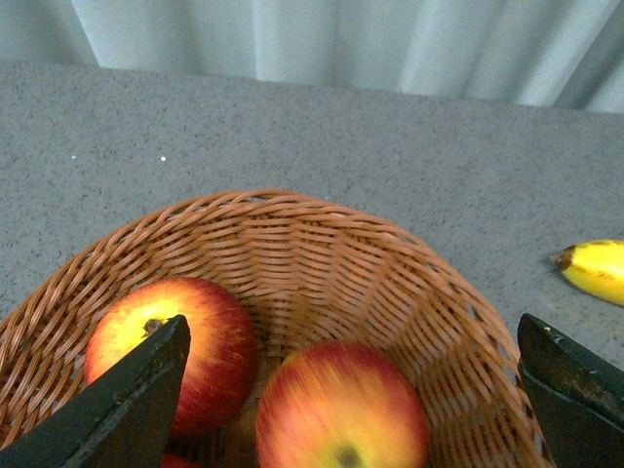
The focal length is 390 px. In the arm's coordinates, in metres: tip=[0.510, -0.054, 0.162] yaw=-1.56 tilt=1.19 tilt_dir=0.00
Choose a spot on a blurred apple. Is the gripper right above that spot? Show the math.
Blurred apple: pixel (340, 409)
Spot straight below the gripper: (327, 384)
Error right in the image ≈ 0.005 m
Error up in the image ≈ -0.009 m
Image right, in the arm's axes = (cos(yaw), sin(yaw)) = (cos(-1.56), sin(-1.56)) = (0.011, -1.000)
Image up, in the arm's axes = (-sin(yaw), cos(yaw)) = (1.000, 0.011)
Move = error right · image right + error up · image up = 0.005 · (0.011, -1.000) + (-0.009) · (1.000, 0.011) = (-0.009, -0.005) m
Target = tip + move = (0.510, -0.054) + (-0.009, -0.005) = (0.501, -0.059) m
Distance to move = √((-0.009)² + (-0.005)²) = 0.010 m
Lined up (within 0.02 m)? 0.010 < 0.02, so yes
